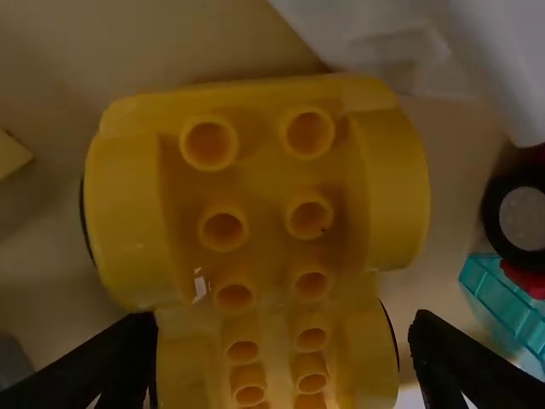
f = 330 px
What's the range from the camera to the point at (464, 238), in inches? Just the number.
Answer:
4.1
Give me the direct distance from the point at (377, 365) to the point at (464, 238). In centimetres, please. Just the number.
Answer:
5.3
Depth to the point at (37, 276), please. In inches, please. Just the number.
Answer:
3.3
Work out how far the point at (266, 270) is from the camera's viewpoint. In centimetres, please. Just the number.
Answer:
6.7
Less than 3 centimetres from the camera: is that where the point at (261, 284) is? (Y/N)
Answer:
N.
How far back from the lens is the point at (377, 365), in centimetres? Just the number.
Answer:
7.5
